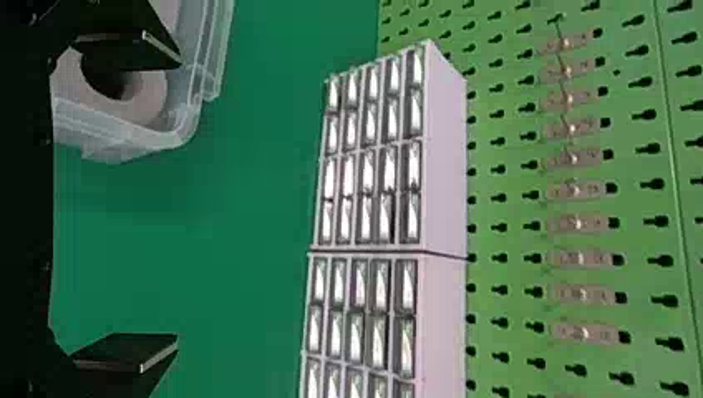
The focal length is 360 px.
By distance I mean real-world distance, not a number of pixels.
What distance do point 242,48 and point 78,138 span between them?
0.295 m

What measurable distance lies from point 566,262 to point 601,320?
85mm

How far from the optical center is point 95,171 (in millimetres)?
389

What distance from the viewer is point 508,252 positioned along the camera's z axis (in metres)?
0.567

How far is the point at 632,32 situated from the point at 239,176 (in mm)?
615

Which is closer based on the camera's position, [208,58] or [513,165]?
[208,58]

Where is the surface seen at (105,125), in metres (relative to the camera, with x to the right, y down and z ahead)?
(-0.196, -0.061, 0.280)

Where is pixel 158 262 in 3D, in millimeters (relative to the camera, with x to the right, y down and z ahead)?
(-237, 74, 433)

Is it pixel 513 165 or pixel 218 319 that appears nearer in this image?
pixel 218 319

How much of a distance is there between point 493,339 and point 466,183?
10.22 inches

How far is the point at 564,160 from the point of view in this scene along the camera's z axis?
0.542 metres

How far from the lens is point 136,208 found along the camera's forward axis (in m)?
0.419

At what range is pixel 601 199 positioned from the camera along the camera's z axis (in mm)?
503

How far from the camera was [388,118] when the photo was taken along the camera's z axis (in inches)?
22.82

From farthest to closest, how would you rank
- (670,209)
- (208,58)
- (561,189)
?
(561,189) > (670,209) > (208,58)

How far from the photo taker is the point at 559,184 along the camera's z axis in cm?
53.9

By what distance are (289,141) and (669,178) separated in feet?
1.793

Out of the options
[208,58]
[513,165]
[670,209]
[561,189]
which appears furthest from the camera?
[513,165]

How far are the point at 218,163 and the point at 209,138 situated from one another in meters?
0.036

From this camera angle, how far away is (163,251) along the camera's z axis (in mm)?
438

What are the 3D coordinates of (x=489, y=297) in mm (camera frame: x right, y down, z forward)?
(219, 153, 571)

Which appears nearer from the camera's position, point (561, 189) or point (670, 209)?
point (670, 209)

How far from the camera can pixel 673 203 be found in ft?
1.484
